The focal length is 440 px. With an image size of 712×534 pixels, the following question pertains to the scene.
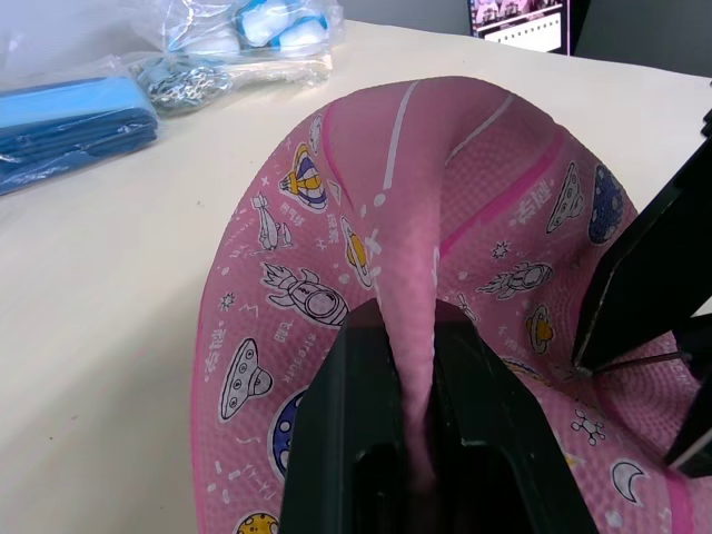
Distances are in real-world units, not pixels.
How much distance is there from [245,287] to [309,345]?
0.091 ft

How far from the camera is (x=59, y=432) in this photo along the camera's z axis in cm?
19.8

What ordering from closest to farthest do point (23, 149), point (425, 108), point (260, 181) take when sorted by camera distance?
point (425, 108) < point (260, 181) < point (23, 149)

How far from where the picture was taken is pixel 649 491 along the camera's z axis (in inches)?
3.59

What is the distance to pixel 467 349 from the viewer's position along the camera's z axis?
6.6 centimetres

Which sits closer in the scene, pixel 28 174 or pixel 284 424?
pixel 284 424

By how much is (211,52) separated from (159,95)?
11.3 centimetres

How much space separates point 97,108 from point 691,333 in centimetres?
45.1

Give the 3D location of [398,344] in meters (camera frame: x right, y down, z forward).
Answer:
(0.006, 0.011, 0.065)

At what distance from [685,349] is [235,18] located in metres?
0.570

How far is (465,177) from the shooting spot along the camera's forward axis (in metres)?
0.105

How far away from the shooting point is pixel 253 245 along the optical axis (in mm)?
133

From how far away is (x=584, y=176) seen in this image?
0.405 feet

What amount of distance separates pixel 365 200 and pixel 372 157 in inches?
0.45

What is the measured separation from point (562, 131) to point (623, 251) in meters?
0.036

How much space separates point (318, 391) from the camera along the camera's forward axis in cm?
6.2

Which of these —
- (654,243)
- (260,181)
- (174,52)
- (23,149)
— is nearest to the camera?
(654,243)

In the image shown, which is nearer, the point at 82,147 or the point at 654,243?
the point at 654,243

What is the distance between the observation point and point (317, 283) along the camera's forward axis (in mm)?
122

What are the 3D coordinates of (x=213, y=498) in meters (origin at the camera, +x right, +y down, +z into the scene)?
(-0.030, 0.048, 0.091)

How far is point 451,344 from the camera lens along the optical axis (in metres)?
0.067

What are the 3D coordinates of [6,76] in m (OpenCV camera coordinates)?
(-0.370, -0.204, 0.452)

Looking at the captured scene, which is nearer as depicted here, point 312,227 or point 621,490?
point 621,490
